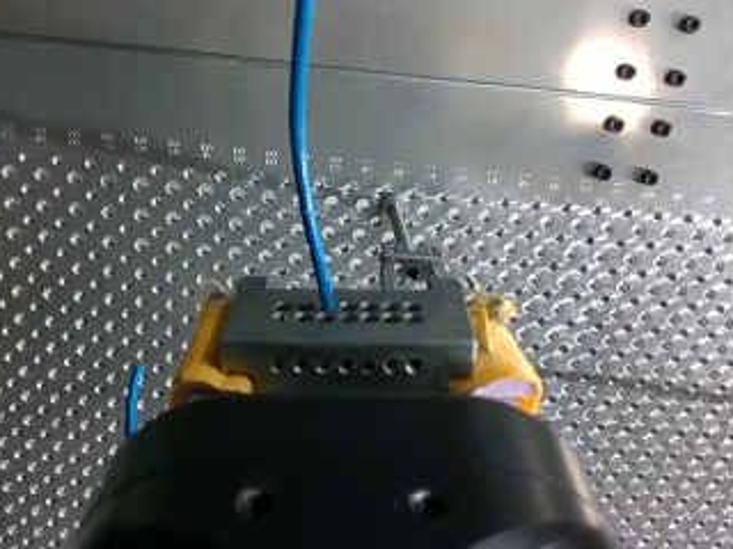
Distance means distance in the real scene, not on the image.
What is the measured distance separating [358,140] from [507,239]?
12.1cm

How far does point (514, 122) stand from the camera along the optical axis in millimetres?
444

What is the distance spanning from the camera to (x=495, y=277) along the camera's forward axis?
48.0 centimetres

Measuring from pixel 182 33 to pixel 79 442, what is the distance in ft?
1.02

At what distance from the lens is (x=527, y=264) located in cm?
47.7

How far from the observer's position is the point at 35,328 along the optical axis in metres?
0.48

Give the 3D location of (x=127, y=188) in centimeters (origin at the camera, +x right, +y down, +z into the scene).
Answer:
(-15.8, -5.7, 45.4)

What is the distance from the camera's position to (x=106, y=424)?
51.3 cm

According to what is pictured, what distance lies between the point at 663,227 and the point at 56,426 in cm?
45.9

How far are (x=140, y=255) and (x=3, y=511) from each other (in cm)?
25.2

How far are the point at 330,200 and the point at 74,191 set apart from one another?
0.555 feet

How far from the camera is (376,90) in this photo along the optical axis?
43.6 centimetres

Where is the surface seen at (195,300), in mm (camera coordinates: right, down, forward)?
(-120, 18, 481)

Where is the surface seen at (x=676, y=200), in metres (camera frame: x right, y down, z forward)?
(0.204, -0.049, 0.463)

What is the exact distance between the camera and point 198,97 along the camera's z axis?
17.13 inches

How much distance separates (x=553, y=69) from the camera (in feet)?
1.42

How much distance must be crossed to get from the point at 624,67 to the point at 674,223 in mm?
110

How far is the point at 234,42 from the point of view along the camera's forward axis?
425 millimetres
